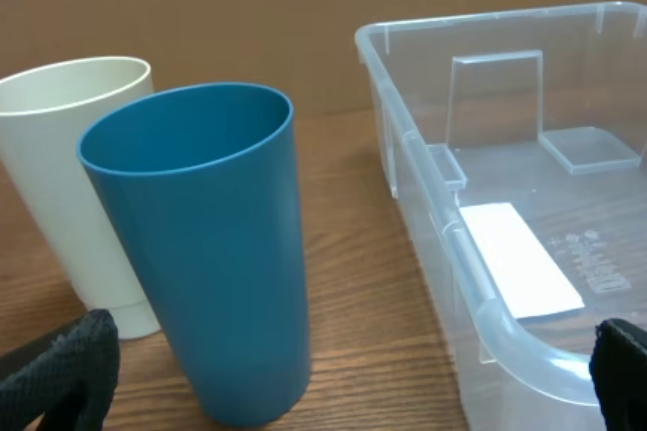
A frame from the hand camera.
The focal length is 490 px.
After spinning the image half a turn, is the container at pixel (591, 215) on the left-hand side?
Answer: Yes
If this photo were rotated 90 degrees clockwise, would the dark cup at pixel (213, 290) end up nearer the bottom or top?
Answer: Top
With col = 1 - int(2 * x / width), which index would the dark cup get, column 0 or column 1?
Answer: Column 1
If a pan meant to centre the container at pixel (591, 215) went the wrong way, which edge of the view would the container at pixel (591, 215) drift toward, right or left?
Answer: Right
